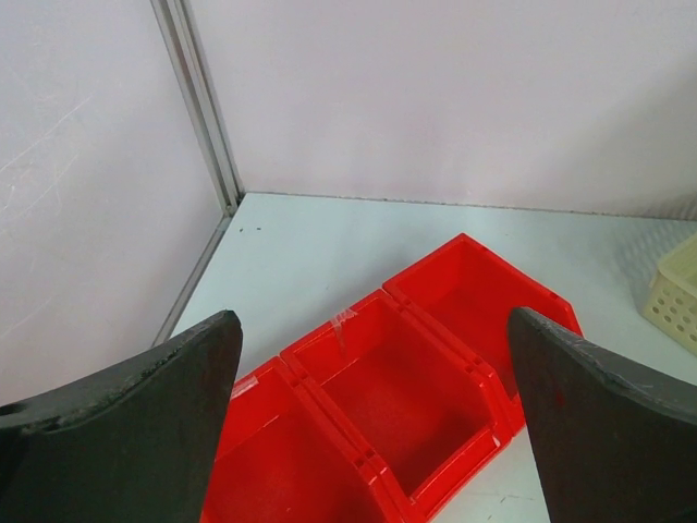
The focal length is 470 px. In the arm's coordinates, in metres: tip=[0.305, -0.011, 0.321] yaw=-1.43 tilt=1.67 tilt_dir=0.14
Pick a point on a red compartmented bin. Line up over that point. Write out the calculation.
Red compartmented bin: at (461, 288)
Where the gripper would land: below the image
Offset right in the image: about 0.089 m
Offset up in the image: about 0.282 m
Image right, in the arm's axes = (cos(yaw), sin(yaw)) = (cos(-1.43), sin(-1.43)) = (0.140, -0.990)
Image up, in the arm's axes = (-sin(yaw), cos(yaw)) = (0.990, 0.140)
Move = offset right * image right + offset up * image up = 0.089 * (0.140, -0.990) + 0.282 * (0.990, 0.140) = (0.292, -0.049) m
Goal = tip + move = (0.305, -0.011) + (0.292, -0.049) = (0.597, -0.060) m
Distance to move = sqrt(0.292^2 + (-0.049)^2) = 0.296 m
Lined up already (within 0.02 m)? 0.296 >= 0.02, so no
